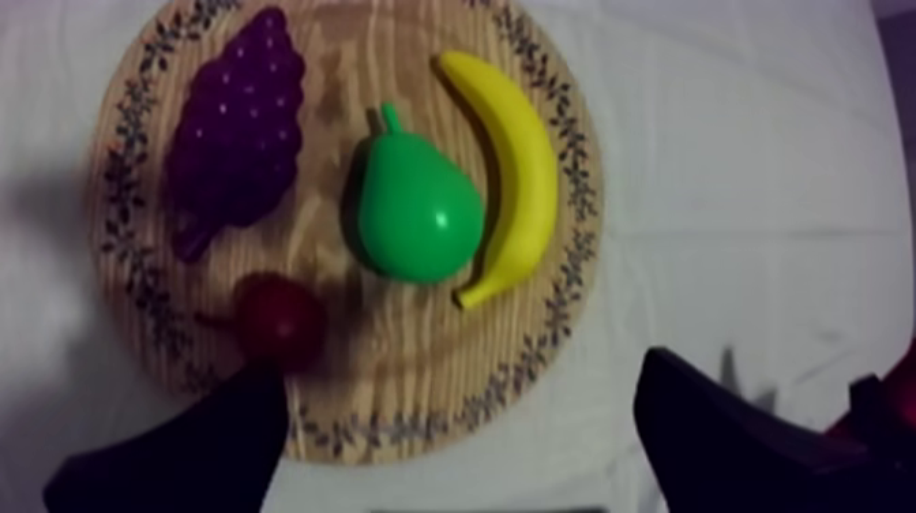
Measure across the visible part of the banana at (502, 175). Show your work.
Real span: about 13.6 cm
Edge pixels: (495, 68), (511, 288)
Span in the image = sqrt((511 - 495)^2 + (288 - 68)^2) = 221 px
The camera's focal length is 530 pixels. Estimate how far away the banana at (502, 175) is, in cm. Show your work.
Depth = focal length * real span / span in the image = 530 * 13.6 / 221 = 32.6 cm
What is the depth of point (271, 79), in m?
0.241
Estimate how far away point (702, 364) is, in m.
0.434
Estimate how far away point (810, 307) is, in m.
0.523
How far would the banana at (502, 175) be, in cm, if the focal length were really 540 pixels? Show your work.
Depth = focal length * real span / span in the image = 540 * 13.6 / 221 = 33.2 cm
